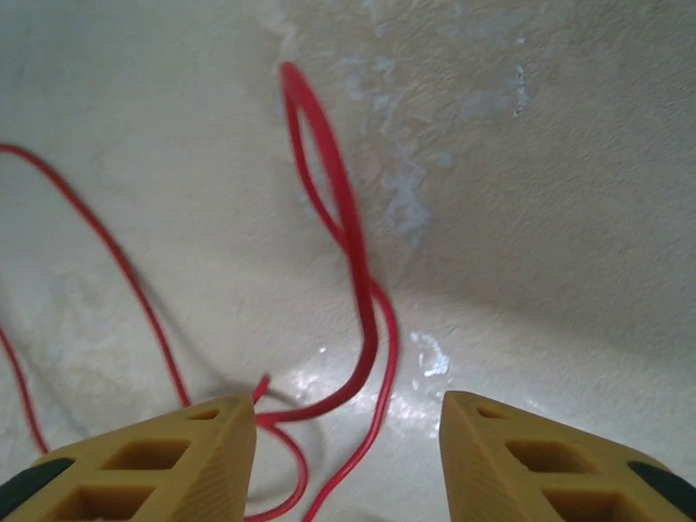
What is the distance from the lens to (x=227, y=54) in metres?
0.14

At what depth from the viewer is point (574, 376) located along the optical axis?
116 mm

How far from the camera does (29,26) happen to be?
16.9 centimetres

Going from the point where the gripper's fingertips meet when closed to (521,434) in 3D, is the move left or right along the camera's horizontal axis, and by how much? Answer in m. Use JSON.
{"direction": "right", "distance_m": 0.029}

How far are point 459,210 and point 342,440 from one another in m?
0.09

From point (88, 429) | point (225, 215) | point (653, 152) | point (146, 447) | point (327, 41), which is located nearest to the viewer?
point (146, 447)

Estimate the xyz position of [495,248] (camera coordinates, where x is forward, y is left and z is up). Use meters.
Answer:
(0.119, -0.042, 0.003)

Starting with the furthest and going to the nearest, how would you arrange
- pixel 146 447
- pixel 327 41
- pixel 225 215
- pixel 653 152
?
1. pixel 225 215
2. pixel 327 41
3. pixel 653 152
4. pixel 146 447

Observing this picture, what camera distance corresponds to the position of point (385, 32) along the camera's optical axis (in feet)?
0.40

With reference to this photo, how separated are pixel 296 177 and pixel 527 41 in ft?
0.24

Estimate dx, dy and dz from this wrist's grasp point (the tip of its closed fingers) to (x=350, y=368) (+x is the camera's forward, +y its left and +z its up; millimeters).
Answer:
(47, -1, -2)

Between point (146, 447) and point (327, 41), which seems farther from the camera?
point (327, 41)

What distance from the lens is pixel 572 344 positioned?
0.378ft

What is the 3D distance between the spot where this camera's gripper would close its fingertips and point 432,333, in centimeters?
4.5

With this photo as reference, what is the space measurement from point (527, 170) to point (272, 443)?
0.414 ft

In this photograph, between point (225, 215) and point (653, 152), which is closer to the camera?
point (653, 152)

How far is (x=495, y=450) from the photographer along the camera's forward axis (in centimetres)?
6.7

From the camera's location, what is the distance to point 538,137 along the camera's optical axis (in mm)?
111

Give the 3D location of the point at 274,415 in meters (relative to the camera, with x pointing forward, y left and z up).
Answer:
(0.152, 0.025, -0.056)

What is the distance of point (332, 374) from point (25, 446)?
17.9cm

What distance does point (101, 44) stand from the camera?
15.8 cm

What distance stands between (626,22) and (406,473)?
140 mm

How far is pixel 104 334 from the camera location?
180 millimetres

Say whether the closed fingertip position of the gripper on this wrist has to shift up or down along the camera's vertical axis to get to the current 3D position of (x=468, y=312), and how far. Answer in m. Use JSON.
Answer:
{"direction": "up", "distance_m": 0.018}

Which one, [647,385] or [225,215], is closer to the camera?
[647,385]

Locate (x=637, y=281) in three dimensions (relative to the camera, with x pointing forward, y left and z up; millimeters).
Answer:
(108, -74, -6)

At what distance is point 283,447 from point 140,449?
0.300ft
